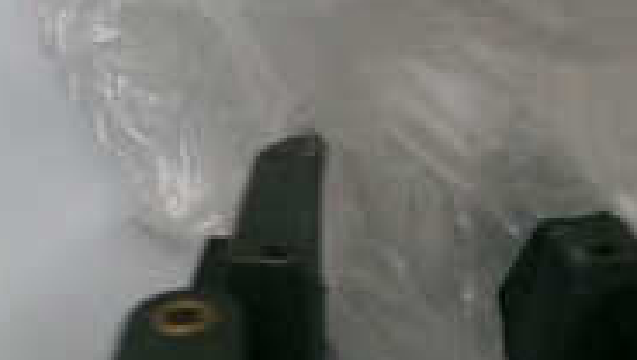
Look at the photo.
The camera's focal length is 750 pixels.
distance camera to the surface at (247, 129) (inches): 4.4
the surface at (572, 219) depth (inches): 3.3
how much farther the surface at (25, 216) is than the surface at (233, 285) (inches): 2.0
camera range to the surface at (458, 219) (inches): 3.8
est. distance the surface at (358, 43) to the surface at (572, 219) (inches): 2.0
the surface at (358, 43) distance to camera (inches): 4.8
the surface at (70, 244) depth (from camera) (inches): 4.8
